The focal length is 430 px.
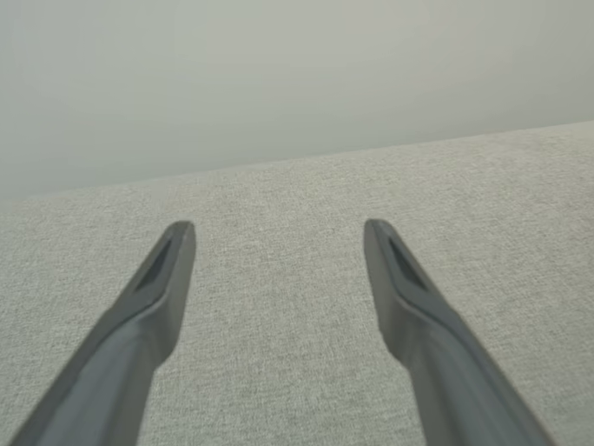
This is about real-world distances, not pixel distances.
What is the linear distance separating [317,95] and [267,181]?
0.981 feet

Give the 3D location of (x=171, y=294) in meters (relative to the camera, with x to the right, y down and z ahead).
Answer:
(-0.024, 0.014, 0.081)

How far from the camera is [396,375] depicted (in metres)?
0.208

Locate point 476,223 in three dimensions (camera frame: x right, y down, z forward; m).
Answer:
(0.123, -0.001, 0.302)

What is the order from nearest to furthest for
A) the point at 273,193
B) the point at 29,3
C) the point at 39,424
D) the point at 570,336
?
the point at 39,424
the point at 570,336
the point at 273,193
the point at 29,3

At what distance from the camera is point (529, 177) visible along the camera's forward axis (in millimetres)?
355

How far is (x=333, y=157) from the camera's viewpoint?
16.40 inches

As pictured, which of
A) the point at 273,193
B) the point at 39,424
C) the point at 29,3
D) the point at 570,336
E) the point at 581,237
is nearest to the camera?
the point at 39,424

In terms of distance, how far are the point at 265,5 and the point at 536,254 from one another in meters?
0.441

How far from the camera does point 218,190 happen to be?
359mm

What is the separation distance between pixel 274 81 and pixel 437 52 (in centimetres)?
24.0

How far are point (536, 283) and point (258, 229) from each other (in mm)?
174

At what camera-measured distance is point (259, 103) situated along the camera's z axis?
2.004 feet

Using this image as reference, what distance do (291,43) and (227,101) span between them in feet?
0.392

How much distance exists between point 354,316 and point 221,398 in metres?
0.082

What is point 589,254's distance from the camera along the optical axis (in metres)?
0.273

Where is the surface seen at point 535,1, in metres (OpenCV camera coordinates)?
(0.338, -0.315, 0.605)

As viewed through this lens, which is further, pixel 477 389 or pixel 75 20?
pixel 75 20

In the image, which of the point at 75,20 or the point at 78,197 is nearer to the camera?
the point at 78,197

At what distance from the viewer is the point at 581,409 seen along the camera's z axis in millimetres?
194

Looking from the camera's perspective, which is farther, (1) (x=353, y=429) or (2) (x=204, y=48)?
(2) (x=204, y=48)

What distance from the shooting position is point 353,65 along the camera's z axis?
1.989 feet

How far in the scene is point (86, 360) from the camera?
6.5cm
